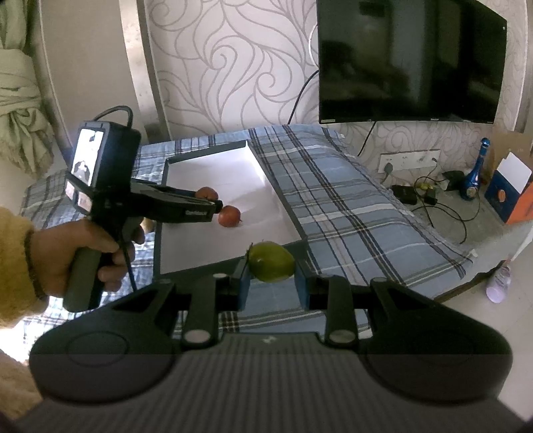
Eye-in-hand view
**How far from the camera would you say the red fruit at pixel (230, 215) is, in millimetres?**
approximately 332 mm

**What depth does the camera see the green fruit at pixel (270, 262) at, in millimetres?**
approximately 139 mm

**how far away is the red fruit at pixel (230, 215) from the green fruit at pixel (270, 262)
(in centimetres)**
approximately 20 cm

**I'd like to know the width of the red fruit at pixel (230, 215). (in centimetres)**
approximately 3 cm

